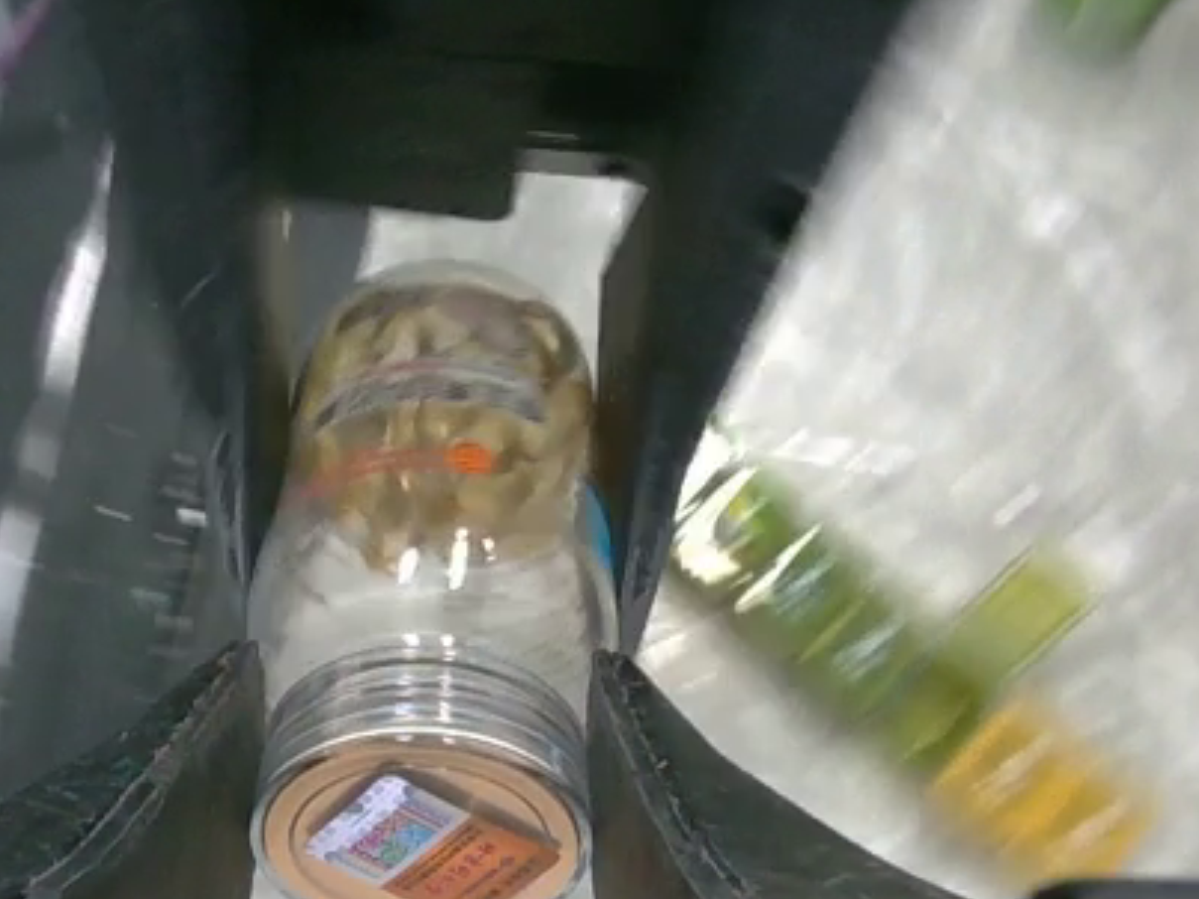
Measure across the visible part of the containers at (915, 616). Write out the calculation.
Real span ≈ 17.5 cm
Opposite edges: (743, 465), (1149, 822)
Apparent span = √((1149 - 743)² + (822 - 465)²) = 541 px
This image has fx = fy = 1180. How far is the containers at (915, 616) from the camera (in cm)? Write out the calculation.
Depth = focal length · real span / apparent span = 1180 · 17.5 / 541 = 38.2 cm
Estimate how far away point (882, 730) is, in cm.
39.7
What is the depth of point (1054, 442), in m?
0.433
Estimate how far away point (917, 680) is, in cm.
39.5
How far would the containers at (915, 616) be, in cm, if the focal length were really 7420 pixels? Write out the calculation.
Depth = focal length · real span / apparent span = 7420 · 17.5 / 541 = 240.0 cm
